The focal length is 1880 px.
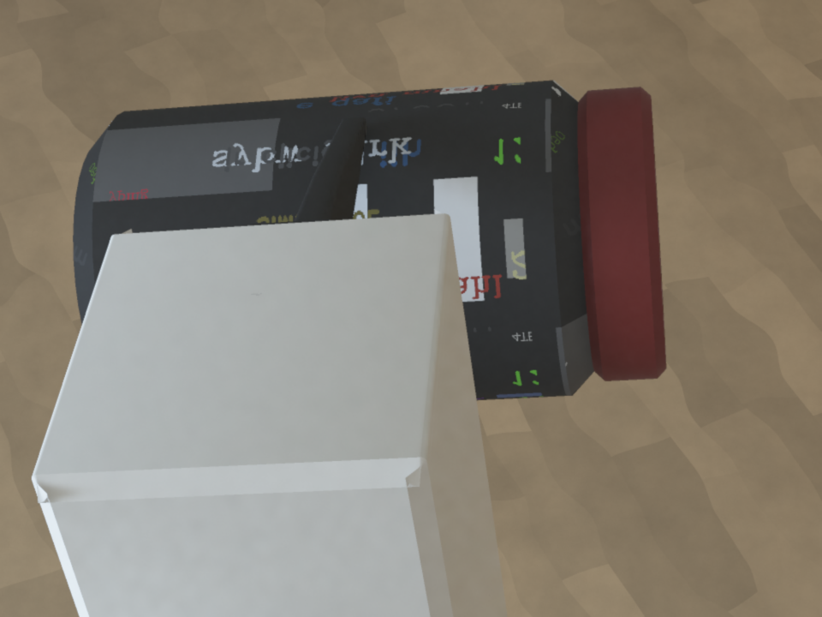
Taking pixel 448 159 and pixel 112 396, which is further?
pixel 448 159

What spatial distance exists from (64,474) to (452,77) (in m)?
1.89

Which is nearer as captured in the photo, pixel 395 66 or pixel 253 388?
pixel 253 388

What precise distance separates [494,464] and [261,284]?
1.53 m

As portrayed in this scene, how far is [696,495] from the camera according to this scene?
1.79 m

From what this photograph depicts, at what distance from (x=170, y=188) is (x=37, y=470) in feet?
0.42

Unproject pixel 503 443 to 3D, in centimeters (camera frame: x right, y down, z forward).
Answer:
(9.0, 13.1, 181.8)

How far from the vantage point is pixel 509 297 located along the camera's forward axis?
369 millimetres

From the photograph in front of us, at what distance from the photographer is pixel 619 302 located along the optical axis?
37.0 centimetres

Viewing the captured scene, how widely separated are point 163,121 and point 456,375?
12.7 cm

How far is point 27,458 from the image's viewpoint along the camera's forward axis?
1.78 meters

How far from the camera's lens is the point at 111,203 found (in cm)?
38.0

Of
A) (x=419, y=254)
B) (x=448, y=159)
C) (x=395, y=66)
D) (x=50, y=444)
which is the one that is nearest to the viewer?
(x=50, y=444)

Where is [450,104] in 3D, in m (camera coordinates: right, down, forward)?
(0.008, -0.042, 0.383)

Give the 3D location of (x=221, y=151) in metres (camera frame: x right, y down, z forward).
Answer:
(-0.039, -0.032, 0.382)

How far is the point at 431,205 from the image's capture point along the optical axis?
369 mm

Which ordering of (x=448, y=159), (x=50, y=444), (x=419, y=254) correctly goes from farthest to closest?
(x=448, y=159), (x=419, y=254), (x=50, y=444)

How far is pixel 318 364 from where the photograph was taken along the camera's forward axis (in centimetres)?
27.0

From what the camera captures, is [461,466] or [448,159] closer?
[461,466]

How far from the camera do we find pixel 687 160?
205.9cm

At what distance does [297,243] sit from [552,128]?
0.313 ft

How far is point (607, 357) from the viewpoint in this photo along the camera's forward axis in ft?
1.25

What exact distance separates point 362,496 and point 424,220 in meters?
0.06
